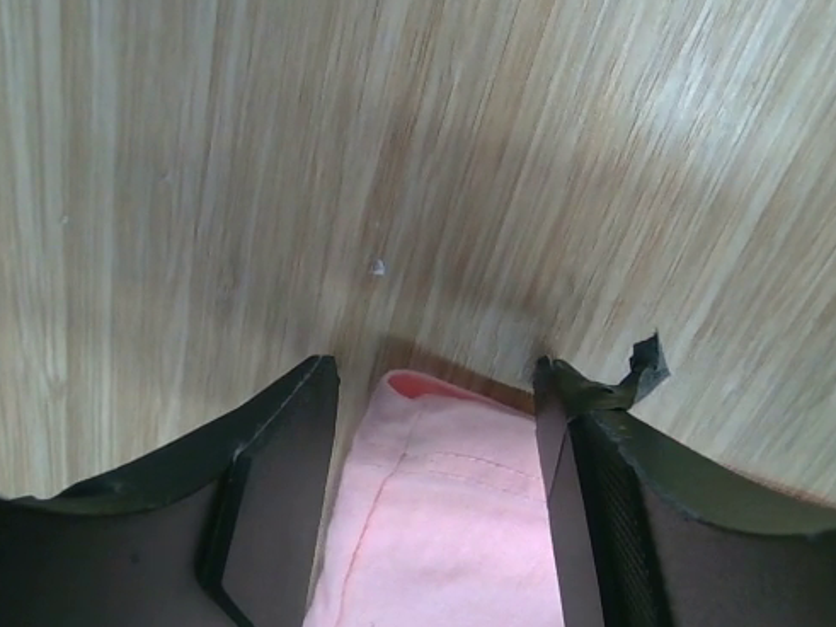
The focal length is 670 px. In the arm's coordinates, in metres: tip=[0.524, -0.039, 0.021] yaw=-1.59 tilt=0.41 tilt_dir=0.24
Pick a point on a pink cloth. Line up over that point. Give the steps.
Pink cloth: at (435, 610)
Where the gripper would land: (436, 373)
Gap right in the image ≈ -0.001 m
Gap up in the image ≈ -0.086 m
Image right, in the arm's axes = (cos(yaw), sin(yaw)) = (cos(-1.59), sin(-1.59)) = (-0.019, -1.000)
Image up, in the arm's axes = (-sin(yaw), cos(yaw)) = (1.000, -0.019)
Move = gap right · image right + gap up · image up = -0.001 · (-0.019, -1.000) + (-0.086) · (1.000, -0.019) = (-0.086, 0.003) m
New position = tip + move = (0.524, -0.039) + (-0.086, 0.003) = (0.438, -0.036) m
Distance to move = √((-0.086)² + 0.003²) = 0.086 m
Lined up before moving (within 0.02 m)? 0.086 ≥ 0.02, so no
